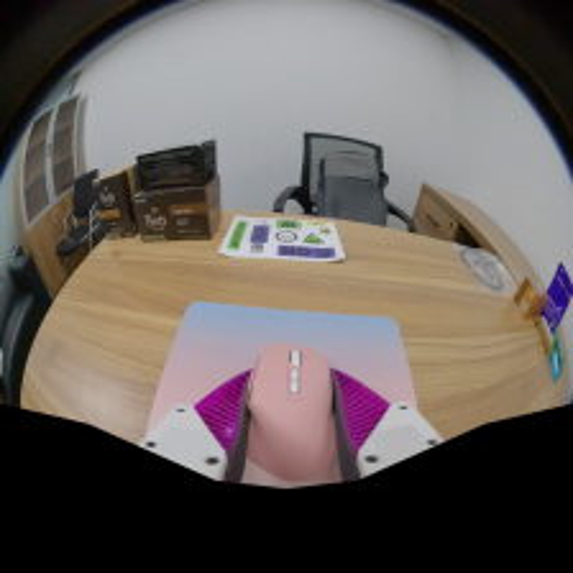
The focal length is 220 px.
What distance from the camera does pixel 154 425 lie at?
0.485 ft

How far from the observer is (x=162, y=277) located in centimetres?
29.9

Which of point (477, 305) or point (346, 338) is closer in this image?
point (346, 338)

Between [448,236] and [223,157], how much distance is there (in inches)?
57.07

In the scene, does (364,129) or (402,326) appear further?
(364,129)

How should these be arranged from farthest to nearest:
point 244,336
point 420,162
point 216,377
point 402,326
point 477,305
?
point 420,162, point 477,305, point 402,326, point 244,336, point 216,377

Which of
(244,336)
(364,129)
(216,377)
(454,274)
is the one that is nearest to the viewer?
(216,377)

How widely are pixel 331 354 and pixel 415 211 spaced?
1.279 meters

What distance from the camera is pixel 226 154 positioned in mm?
1310

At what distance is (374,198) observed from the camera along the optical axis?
90.9cm

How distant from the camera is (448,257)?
404 millimetres

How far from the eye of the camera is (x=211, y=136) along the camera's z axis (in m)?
1.215

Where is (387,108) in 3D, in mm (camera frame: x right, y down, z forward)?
(673, -1185, 1004)

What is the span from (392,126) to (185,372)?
1.680 meters

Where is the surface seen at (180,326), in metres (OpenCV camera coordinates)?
(-0.124, 0.047, 0.238)

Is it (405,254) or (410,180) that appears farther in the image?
(410,180)

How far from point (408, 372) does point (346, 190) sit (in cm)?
88.0

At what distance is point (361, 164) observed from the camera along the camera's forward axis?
89.7 cm

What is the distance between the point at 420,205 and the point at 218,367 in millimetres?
1327

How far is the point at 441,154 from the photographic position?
1.134m

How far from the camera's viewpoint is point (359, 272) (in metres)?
0.335

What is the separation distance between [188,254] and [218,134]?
1.334 meters

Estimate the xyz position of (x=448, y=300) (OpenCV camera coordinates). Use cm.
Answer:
(26.9, 2.4, 29.9)
